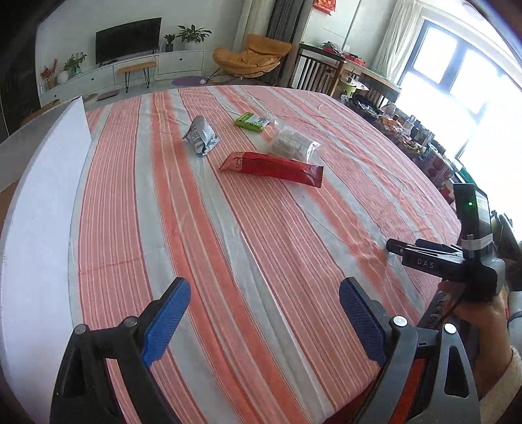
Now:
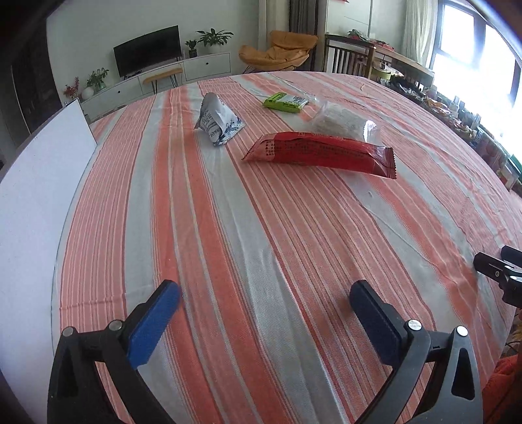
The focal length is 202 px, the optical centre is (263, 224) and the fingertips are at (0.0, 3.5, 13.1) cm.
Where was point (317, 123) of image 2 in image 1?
[273, 145]
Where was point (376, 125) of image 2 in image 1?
[320, 145]
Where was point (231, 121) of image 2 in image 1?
[211, 137]
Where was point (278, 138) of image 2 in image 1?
[245, 157]
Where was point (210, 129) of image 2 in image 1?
[196, 143]
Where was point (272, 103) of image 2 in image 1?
[241, 122]
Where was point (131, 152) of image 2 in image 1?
[129, 152]
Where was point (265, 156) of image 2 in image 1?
[235, 168]
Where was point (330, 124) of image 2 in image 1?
[282, 146]
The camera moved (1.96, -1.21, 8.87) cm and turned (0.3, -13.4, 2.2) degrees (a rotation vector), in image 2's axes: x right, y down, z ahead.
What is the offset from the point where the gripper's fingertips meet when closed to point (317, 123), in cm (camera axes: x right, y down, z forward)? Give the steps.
In image 1: (273, 145)
Lens distortion: too large to triangulate
Depth ~ 19.5 cm
Right of the camera ~ 5.9 cm
Down from the camera ~ -11.0 cm
Offset = (right, down, depth) - fingertips = (5.9, -11.0, 19.5) - (0.0, 3.5, 13.1) = (5.9, -14.5, 6.4) cm
Would the fingertips close on that exact spot? no
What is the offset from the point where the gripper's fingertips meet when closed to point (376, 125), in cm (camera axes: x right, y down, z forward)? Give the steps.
In image 1: (320, 145)
Lens distortion: too large to triangulate
Depth ~ 23.4 cm
Right of the camera ~ 16.4 cm
Down from the camera ~ -14.4 cm
Offset = (right, down, depth) - fingertips = (16.4, -14.4, 23.4) - (0.0, 3.5, 13.1) = (16.4, -17.9, 10.3) cm
Would the fingertips close on that exact spot? no
